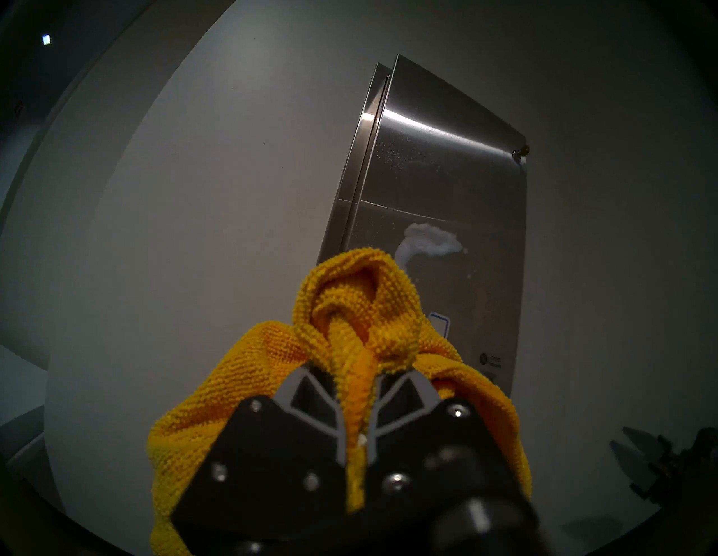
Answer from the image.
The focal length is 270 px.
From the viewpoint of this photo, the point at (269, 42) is 15.0 inches away.
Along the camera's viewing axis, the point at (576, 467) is 17.9 inches out.
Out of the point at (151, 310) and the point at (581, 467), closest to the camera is the point at (151, 310).
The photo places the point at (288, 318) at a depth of 13.1 inches.
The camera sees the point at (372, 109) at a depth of 15.8 inches.
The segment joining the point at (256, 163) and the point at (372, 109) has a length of 7.8 inches.
